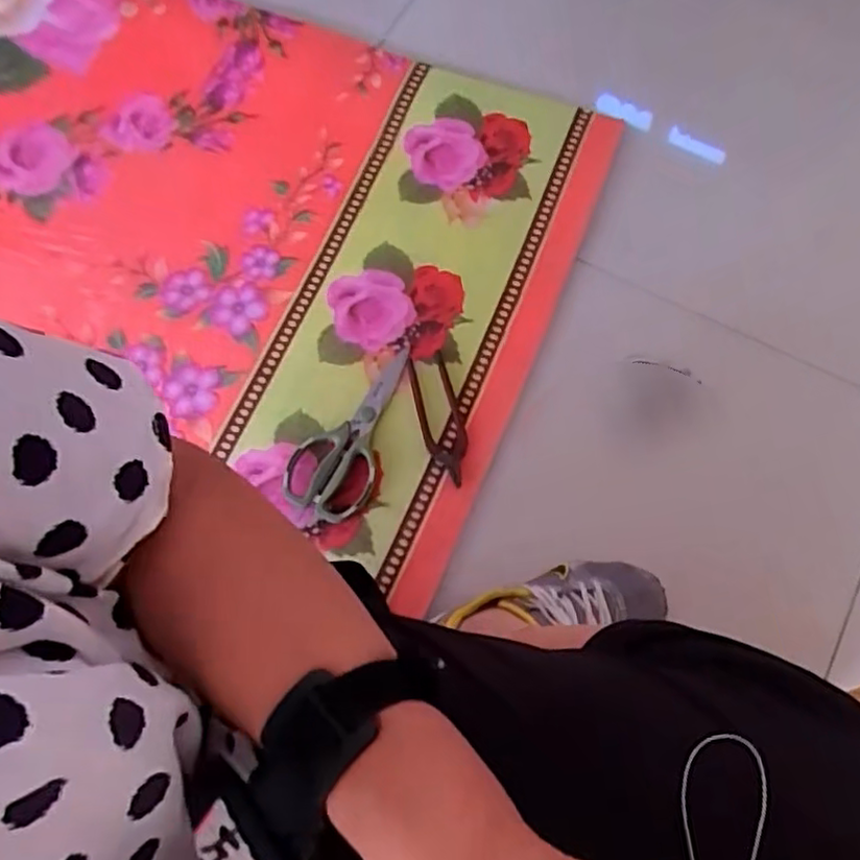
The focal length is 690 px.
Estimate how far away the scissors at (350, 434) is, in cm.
77.7
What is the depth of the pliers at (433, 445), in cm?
78.7
